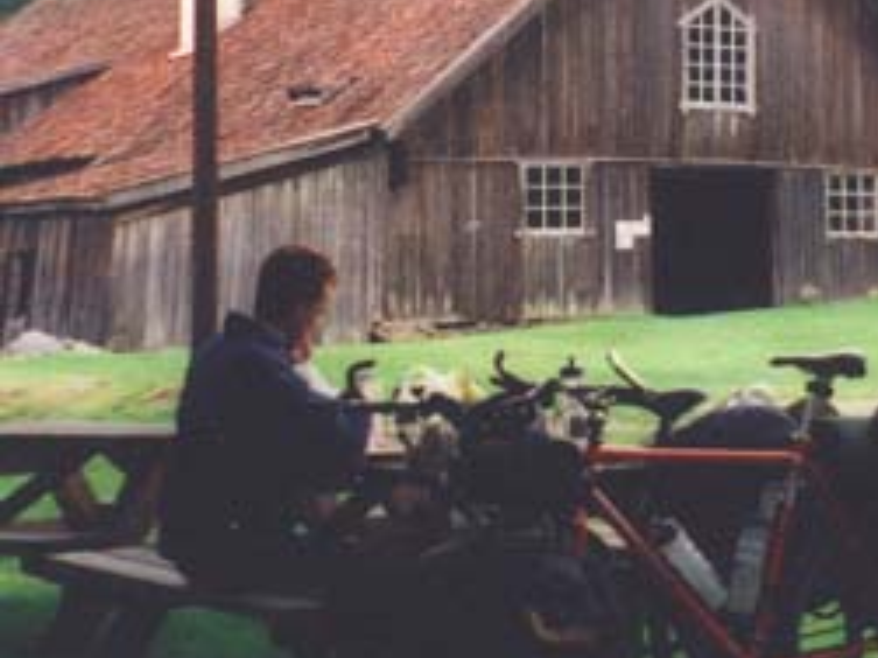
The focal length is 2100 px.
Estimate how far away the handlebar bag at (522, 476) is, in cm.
626.2
